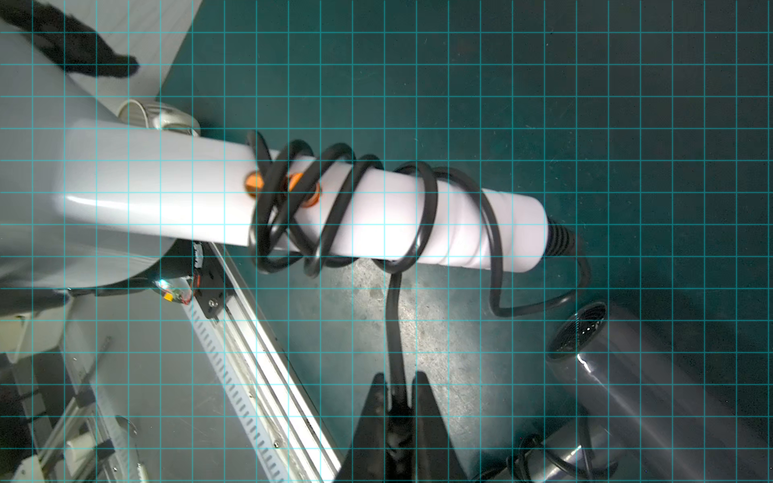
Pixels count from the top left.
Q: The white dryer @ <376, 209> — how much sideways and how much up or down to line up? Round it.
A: Left: 1 centimetre, then up: 5 centimetres
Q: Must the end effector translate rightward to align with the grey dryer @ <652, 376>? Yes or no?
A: Yes
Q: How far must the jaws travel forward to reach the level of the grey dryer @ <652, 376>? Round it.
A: Roughly 6 centimetres
